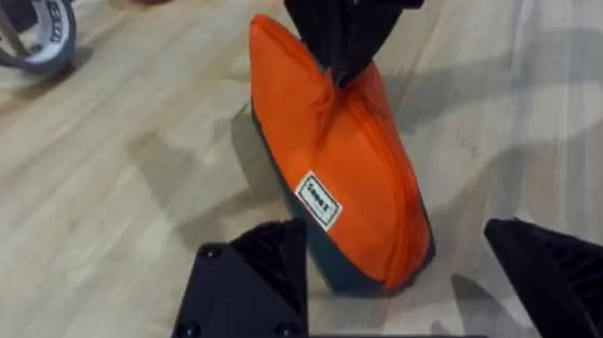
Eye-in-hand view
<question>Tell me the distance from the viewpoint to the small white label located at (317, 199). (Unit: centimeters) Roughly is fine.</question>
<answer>25 centimeters.</answer>
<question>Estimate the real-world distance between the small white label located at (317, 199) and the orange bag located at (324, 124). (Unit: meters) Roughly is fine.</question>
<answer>Looks like 0.05 meters.</answer>
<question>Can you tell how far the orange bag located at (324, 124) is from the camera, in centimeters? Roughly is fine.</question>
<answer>Depth: 24 centimeters.</answer>
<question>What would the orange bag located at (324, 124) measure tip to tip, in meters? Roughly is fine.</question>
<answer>I'd say 0.18 meters.</answer>
